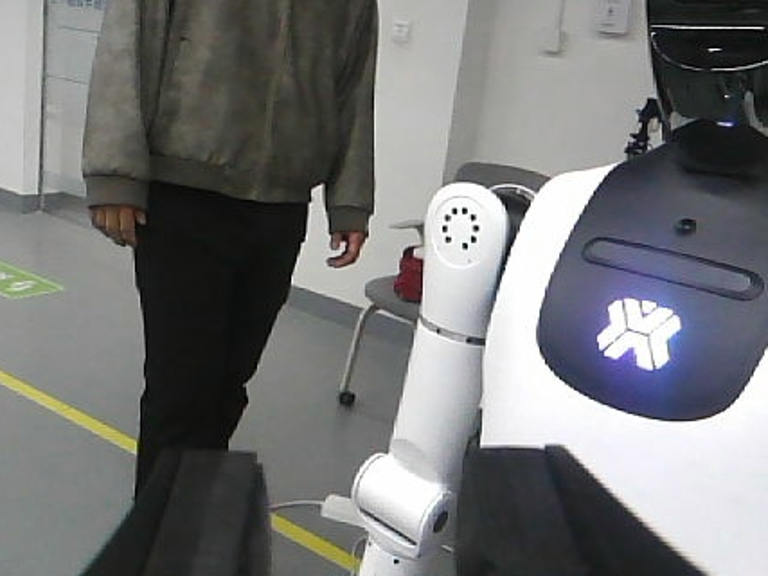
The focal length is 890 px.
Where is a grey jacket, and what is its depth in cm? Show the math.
Location: (231, 85)
Edges: (103, 28), (375, 59)
Span in the image = sqrt((375 - 103)^2 + (59 - 28)^2) = 274 px
True span: about 57.1 cm
Depth = focal length * true span / span in the image = 890 * 57.1 / 274 = 185.5 cm
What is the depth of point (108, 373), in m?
3.28
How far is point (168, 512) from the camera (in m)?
0.10
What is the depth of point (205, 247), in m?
1.86
